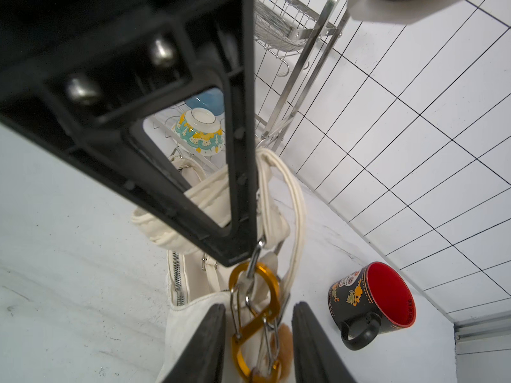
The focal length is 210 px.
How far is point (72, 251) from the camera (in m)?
0.320
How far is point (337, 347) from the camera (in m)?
0.397
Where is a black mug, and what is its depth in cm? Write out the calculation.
Location: (371, 304)
Endpoints: (334, 320), (407, 287)
Span in the image = sqrt((407 - 334)^2 + (320 - 287)^2) = 80 px
Physical span ≈ 14.6 cm
Distance = focal length * physical span / span in the image = 210 * 14.6 / 80 = 38.3 cm
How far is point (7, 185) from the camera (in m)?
0.335
